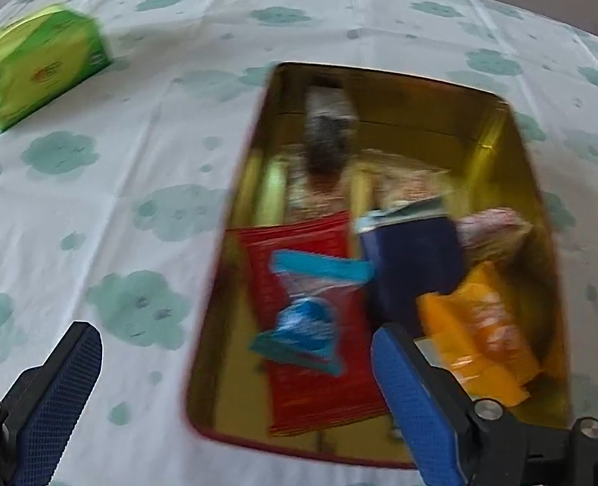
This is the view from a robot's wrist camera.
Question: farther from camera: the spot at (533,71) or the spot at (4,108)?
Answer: The spot at (533,71).

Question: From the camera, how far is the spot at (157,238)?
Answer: 24.0 cm.

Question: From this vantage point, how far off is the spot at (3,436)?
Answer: 5.8 cm.

